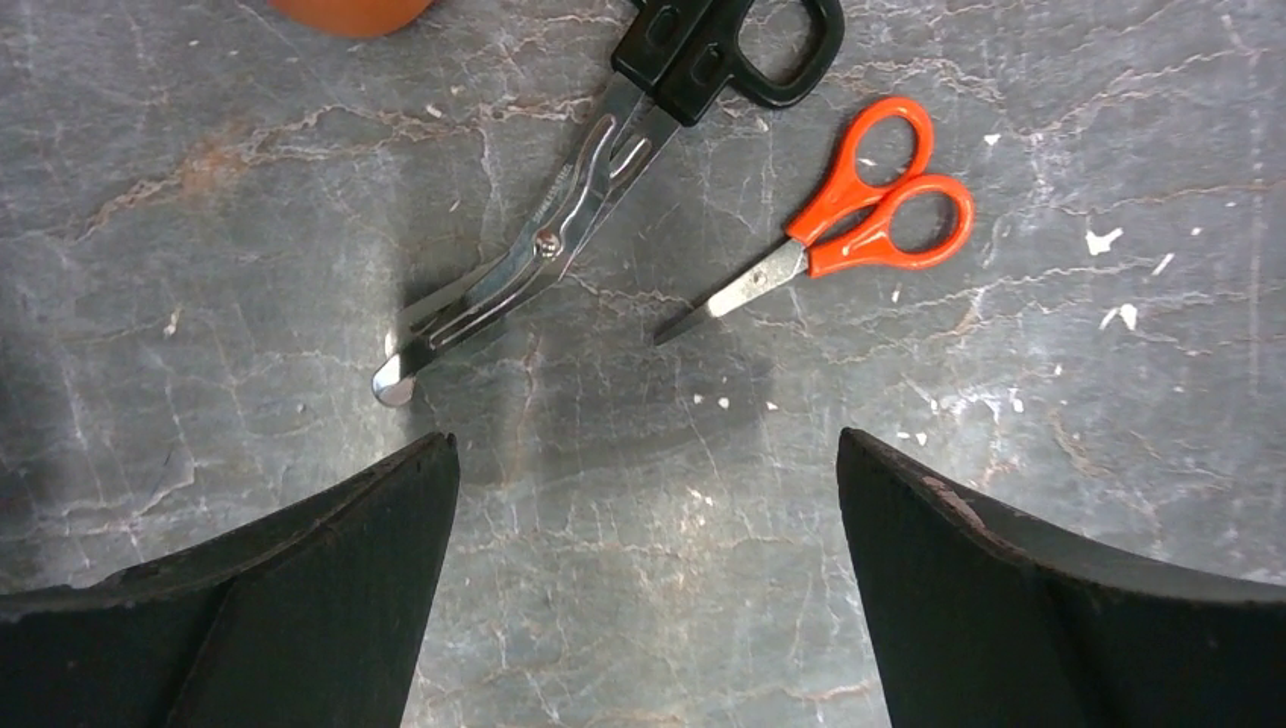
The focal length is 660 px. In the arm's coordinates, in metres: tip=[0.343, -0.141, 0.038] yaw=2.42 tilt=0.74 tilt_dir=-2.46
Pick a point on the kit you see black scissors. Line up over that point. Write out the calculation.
Kit you see black scissors: pixel (607, 167)
Spot straight below the gripper: (630, 420)
Offset right in the picture ≈ -0.005 m
Offset up in the picture ≈ 0.065 m
Picture right, in the arm's axes = (cos(yaw), sin(yaw)) = (cos(2.42), sin(2.42)) = (-0.751, 0.661)
Picture up, in the arm's axes = (-sin(yaw), cos(yaw)) = (-0.661, -0.751)
Move = offset right × picture right + offset up × picture up = -0.005 × (-0.751, 0.661) + 0.065 × (-0.661, -0.751) = (-0.039, -0.052) m
Target = tip + move = (0.343, -0.141) + (-0.039, -0.052) = (0.304, -0.193) m
Distance to move = √((-0.039)² + (-0.052)²) = 0.065 m
Lined up to begin with (within 0.02 m)? 0.065 ≥ 0.02, so no
